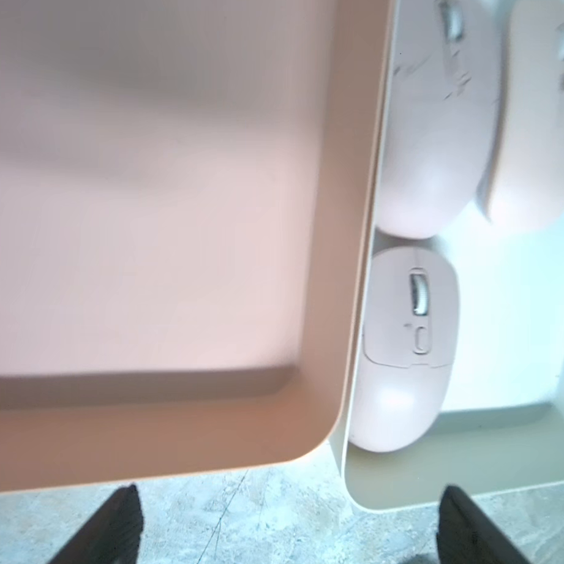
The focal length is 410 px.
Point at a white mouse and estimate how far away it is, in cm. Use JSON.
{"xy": [411, 300], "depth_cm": 20.7}
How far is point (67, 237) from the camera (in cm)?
18.0
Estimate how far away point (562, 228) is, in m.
0.257
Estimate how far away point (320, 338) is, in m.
0.210
